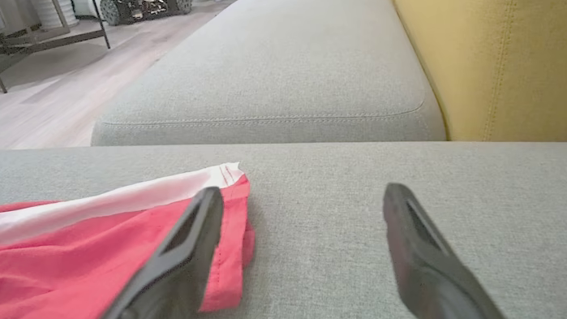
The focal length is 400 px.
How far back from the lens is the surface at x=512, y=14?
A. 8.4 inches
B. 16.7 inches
B.
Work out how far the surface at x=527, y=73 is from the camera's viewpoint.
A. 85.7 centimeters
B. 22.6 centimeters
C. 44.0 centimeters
C.
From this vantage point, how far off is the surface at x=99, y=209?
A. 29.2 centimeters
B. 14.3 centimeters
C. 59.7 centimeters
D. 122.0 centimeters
A.
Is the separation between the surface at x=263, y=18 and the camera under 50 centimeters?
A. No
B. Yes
A.
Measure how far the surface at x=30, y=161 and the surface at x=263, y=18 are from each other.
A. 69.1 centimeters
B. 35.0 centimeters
A.
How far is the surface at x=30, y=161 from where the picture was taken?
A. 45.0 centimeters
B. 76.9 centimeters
A.
